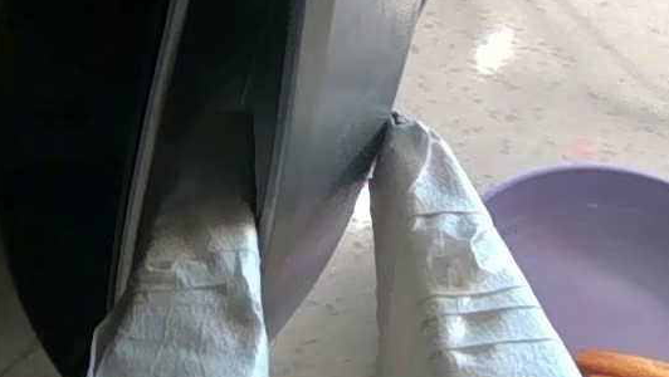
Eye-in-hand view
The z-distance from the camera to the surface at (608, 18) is 45 centimeters.
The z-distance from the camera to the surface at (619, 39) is 44 centimeters.
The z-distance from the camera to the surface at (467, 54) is 41 centimeters.
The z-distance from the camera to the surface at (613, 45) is 44 centimeters.
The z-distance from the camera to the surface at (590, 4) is 45 centimeters.
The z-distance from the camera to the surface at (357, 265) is 33 centimeters.
